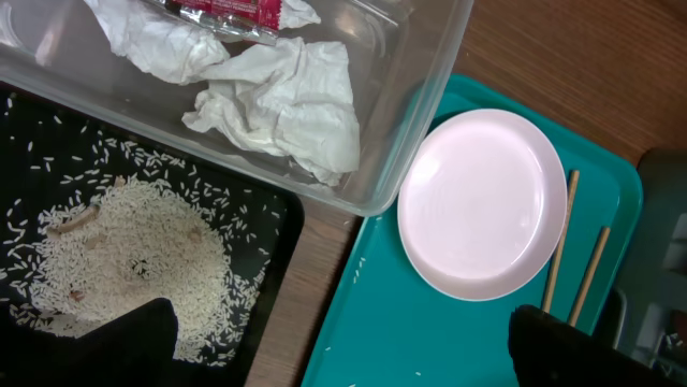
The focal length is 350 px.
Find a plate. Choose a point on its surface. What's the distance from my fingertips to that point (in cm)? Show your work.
Where the fingertips would meet: pixel (341, 318), depth ≈ 9.5 cm
Plate: pixel (483, 197), depth ≈ 35.5 cm
Forward = object depth − fingertip depth = 35.5 − 9.5 = 26.0 cm
Right of the fingertips ≈ 14.3 cm
Down from the fingertips ≈ -3.1 cm
Straight-line distance = √(forward² + right² + down²) = √(26.0² + 14.3² + (-3.1)²) = 29.8 cm
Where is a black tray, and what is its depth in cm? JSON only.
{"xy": [29, 125], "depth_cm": 26.1}
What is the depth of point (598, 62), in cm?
37.9
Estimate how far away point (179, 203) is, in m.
0.290
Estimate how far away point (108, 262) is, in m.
0.281
